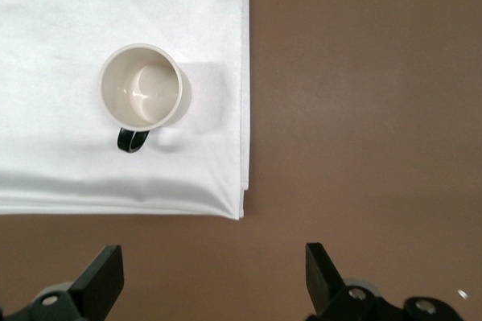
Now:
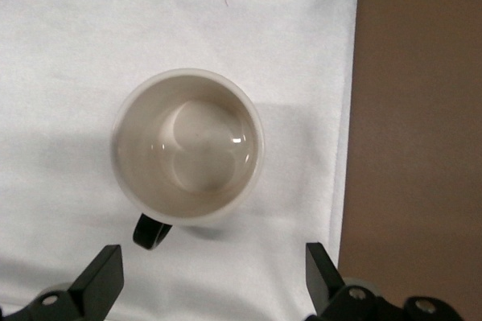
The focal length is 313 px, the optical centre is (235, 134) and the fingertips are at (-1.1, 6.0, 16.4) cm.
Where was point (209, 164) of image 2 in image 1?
[163, 104]
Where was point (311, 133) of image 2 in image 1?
[224, 79]
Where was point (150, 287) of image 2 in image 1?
[134, 184]
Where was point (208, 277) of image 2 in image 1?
[170, 175]
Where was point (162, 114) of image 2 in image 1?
[130, 75]
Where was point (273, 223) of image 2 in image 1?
[207, 138]
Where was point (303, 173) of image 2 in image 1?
[222, 104]
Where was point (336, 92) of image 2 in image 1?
[236, 50]
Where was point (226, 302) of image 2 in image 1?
[182, 189]
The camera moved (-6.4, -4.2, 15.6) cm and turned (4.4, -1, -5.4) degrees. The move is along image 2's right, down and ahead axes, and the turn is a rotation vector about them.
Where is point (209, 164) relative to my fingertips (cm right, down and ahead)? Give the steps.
In image 1: (163, 104)
Lens distortion: small
Without the rotation = (163, 104) rotated by (-4.4, 1, 5.4) degrees = (171, 122)
Shift in y = 122 − 164 = -42 px
Pixels from centre = 122 − 134 = -12 px
Depth = (focal length × move down − pixels from centre × move ahead) / shift = (313 × (-4.2) − (-12) × 15.6) / (-42) = (-1314.6 − (-187.2)) / (-42) = -1127.4 / (-42) = 26.8 cm
Right of the camera = (x − centre x) × depth / focal length = (209 − 235) × 26.8 / 313 = -2.2 cm
Down from the camera = (y − centre y) × depth / focal length = (164 − 134) × 26.8 / 313 = 2.6 cm
Offset = (right, down, depth) − fingertips = (-2.2, 2.6, 26.8) − (-1.1, 6.0, 16.4) = (-1.1, -3.4, 10.4) cm
Between the fingers? no
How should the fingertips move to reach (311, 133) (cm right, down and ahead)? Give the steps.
In image 1: (224, 79)
Lens distortion: small
Without the rotation = (224, 79) rotated by (-4.4, 1, 5.4) degrees = (234, 103)
Shift in x = 234 − 311 = -77 px
Pixels from centre = 234 − 235 = -1 px
Depth = (focal length × move right − pixels from centre × move ahead) / shift = (313 × (-6.4) − (-1) × 15.6) / (-77) = (-2003.2 − (-15.6)) / (-77) = -1987.6 / (-77) = 25.8 cm
Right of the camera = (x − centre x) × depth / focal length = (311 − 235) × 25.8 / 313 = 6.3 cm
Down from the camera = (y − centre y) × depth / focal length = (133 − 134) × 25.8 / 313 = -0.1 cm
Offset = (right, down, depth) − fingertips = (6.3, -0.1, 25.8) − (-1.1, 6.0, 16.4) = (7.4, -6.1, 9.4) cm
Between the fingers? no
